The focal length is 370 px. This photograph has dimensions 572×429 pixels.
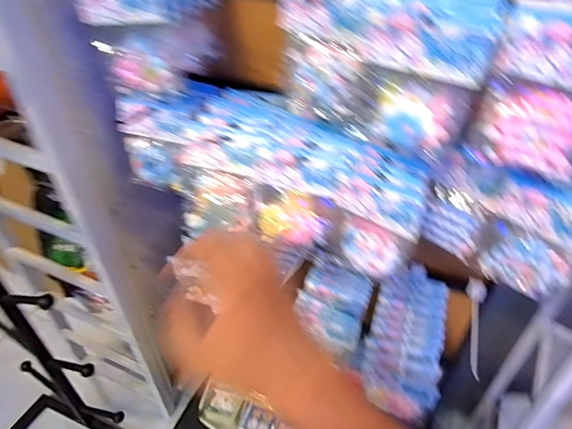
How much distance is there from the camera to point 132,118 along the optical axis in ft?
2.063

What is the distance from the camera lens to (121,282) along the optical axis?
0.829 metres

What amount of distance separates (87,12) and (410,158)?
0.476 meters

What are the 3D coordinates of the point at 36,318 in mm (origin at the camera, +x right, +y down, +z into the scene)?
(-777, 319, 1302)

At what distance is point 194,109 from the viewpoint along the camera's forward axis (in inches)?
23.50

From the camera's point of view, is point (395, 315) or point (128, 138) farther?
point (395, 315)

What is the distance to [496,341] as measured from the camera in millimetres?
1090

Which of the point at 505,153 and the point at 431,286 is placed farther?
the point at 431,286

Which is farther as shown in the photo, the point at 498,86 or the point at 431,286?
the point at 431,286

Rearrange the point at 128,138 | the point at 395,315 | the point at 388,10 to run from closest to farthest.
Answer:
the point at 388,10
the point at 128,138
the point at 395,315

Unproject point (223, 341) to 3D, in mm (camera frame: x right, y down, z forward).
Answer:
(-49, 101, 317)

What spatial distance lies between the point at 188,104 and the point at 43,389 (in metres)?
1.205

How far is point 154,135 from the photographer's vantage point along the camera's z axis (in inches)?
24.80

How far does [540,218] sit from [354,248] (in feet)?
0.807

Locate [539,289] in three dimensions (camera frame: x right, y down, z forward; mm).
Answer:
(344, 101, 479)

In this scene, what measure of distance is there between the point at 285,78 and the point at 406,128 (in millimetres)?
203

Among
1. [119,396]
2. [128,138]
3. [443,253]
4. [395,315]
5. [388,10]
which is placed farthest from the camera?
[119,396]

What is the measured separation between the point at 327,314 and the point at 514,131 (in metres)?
0.483

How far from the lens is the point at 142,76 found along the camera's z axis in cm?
54.6

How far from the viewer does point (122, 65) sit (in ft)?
1.784

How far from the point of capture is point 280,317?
30.2 centimetres

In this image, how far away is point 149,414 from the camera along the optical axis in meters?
1.180

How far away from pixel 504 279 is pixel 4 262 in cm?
107.0
